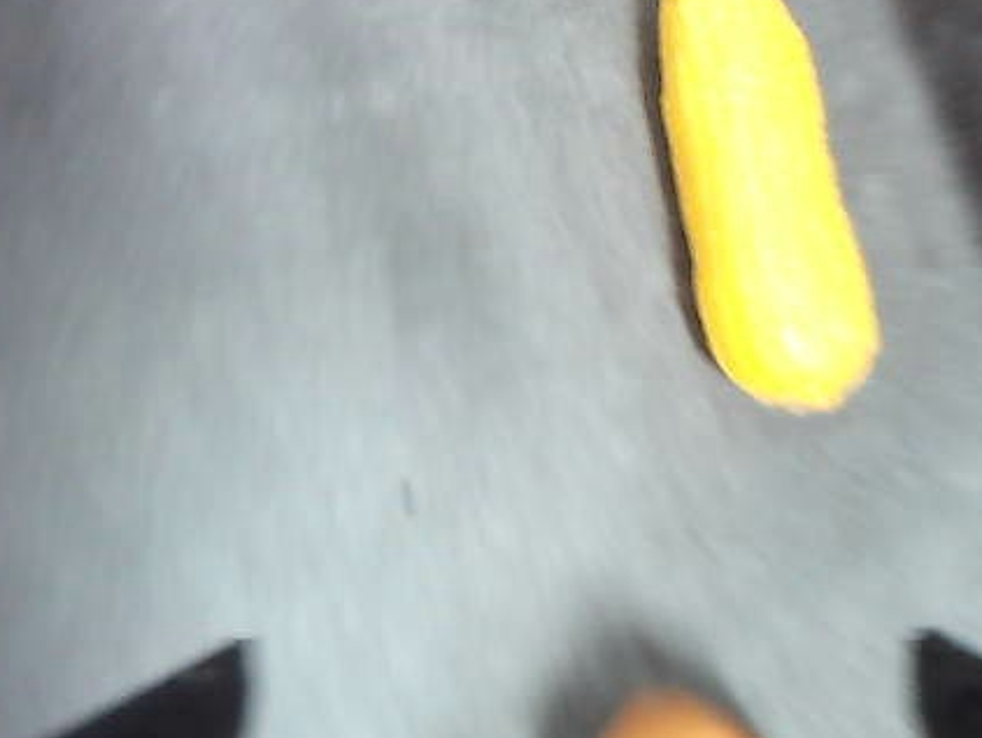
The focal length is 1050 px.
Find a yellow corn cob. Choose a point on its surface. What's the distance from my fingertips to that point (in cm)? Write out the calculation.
Where the fingertips would meet: pixel (584, 669), depth ≈ 13.3 cm
Yellow corn cob: pixel (778, 257), depth ≈ 28.3 cm
Forward = object depth − fingertip depth = 28.3 − 13.3 = 15.0 cm
Right of the fingertips ≈ 5.2 cm
Down from the fingertips ≈ -8.0 cm
Total distance = √(forward² + right² + down²) = √(15.0² + 5.2² + (-8.0)²) = 17.8 cm
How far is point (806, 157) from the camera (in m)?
0.29
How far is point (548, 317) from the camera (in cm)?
30.1
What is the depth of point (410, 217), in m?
0.29
